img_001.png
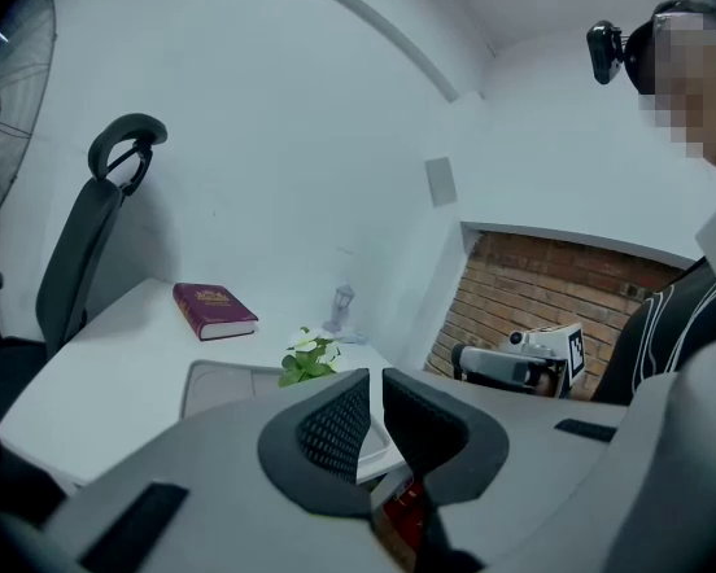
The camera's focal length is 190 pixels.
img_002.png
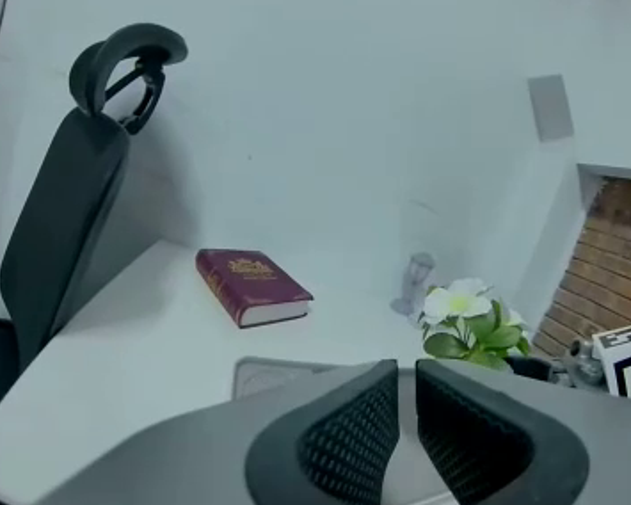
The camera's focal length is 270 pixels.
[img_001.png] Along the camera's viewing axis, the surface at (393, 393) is 91 millimeters out.
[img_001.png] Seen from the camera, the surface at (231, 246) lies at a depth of 571 millimeters.
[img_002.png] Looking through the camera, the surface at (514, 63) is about 574 millimeters away.
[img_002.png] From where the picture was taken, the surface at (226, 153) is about 622 millimeters away.
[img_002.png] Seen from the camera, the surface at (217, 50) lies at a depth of 538 millimeters.
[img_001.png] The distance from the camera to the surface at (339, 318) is 764 millimeters.
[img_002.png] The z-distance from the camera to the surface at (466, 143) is 656 millimeters.
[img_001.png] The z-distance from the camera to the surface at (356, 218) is 739 millimeters.
